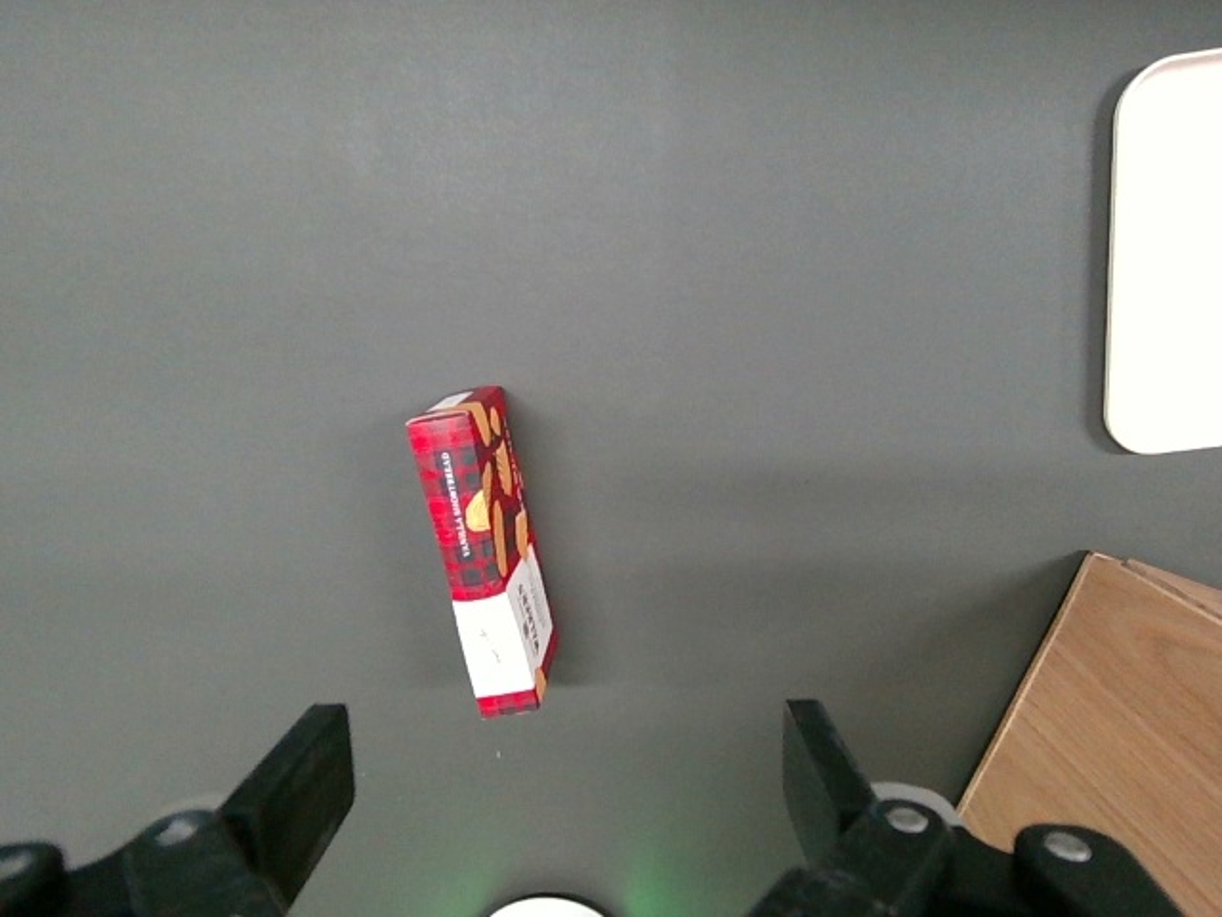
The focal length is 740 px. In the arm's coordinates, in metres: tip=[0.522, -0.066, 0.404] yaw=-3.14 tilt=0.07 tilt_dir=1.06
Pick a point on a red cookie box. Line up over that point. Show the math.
Red cookie box: at (461, 440)
Spot straight below the gripper: (616, 415)
Gap right in the picture: about -0.094 m
Gap up in the picture: about 0.000 m
Picture right, in the arm's axes = (cos(yaw), sin(yaw)) = (cos(-3.14), sin(-3.14)) = (-1.000, -0.002)
Picture up, in the arm's axes = (-sin(yaw), cos(yaw)) = (0.002, -1.000)
Move = gap right * picture right + gap up * picture up = -0.094 * (-1.000, -0.002) + 0.000 * (0.002, -1.000) = (0.094, 0.000) m
Goal = tip + move = (0.522, -0.066) + (0.094, 0.000) = (0.616, -0.066) m
Distance to move = sqrt(0.094^2 + 0.000^2) = 0.094 m
Lined up before moving (within 0.02 m)? 0.094 >= 0.02, so no
